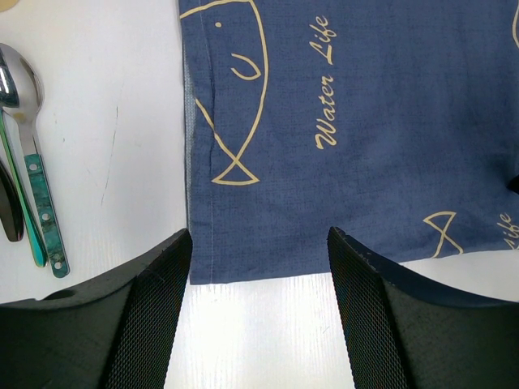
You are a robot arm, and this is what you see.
Is the spoon at (20, 104) within a radius of 0.2 meters around the gripper fingertips? Reply YES or NO.
NO
Determine the axial distance between the fingertips and the blue fabric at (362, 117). (in meters)
About 0.23 meters
Test item: indicate whether the blue fabric is located left or right of the gripper.
Right
